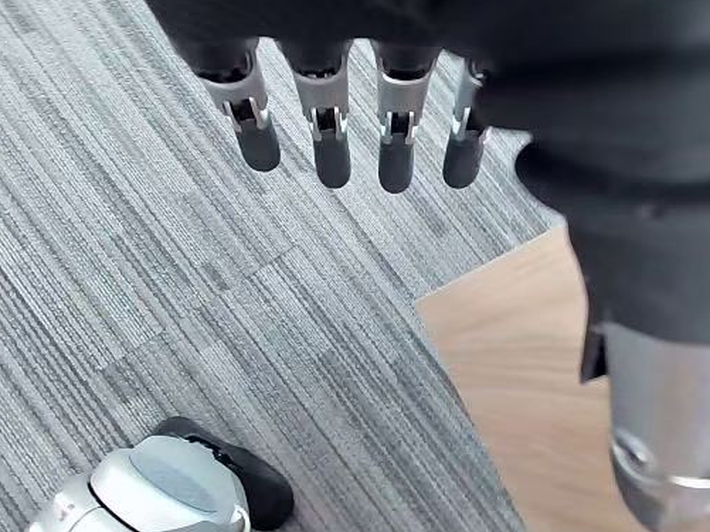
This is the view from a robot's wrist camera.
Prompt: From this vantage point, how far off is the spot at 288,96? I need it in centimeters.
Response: 70.7 cm

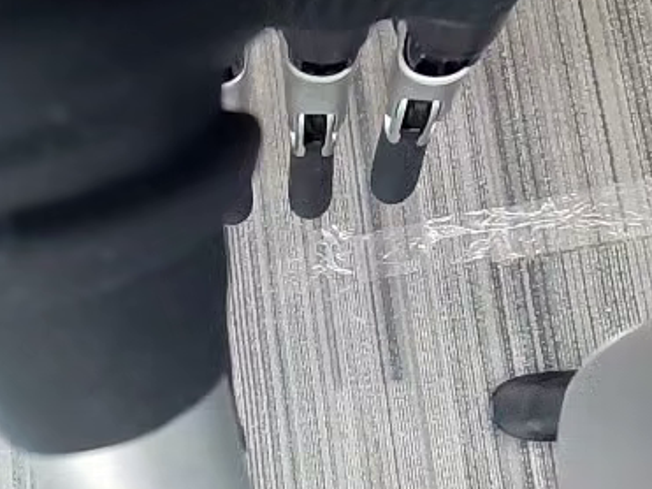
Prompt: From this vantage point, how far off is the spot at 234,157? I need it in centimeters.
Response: 5.2 cm

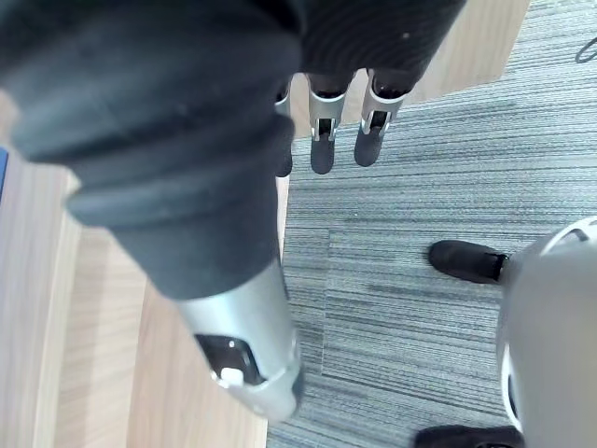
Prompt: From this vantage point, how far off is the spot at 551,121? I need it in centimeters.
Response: 49.6 cm

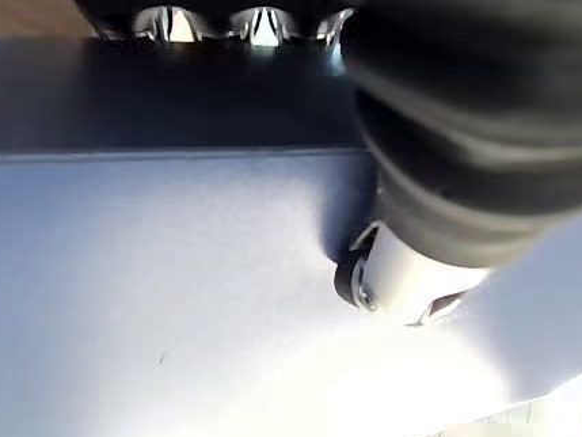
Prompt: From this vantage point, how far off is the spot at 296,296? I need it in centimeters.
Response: 10.3 cm

